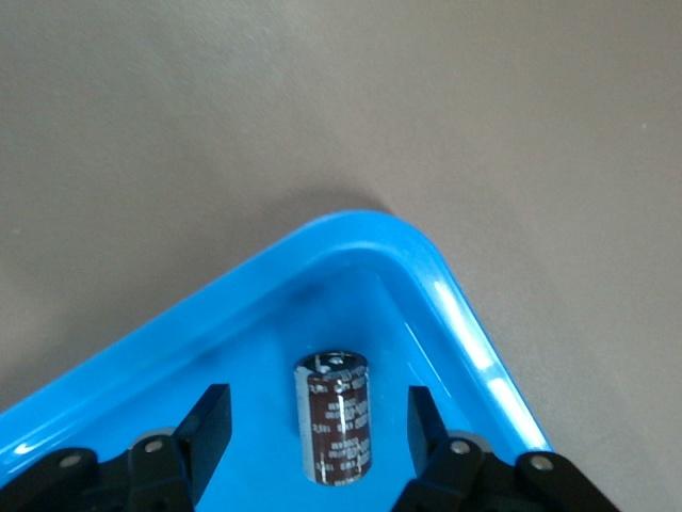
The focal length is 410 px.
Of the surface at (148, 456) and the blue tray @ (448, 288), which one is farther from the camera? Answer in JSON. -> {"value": "blue tray @ (448, 288)"}
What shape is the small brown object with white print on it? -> A cylinder
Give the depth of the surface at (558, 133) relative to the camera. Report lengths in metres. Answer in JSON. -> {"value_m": 0.17}
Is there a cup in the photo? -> No, there is no cup in view.
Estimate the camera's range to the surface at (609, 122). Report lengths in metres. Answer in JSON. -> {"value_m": 0.17}
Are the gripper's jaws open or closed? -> Open
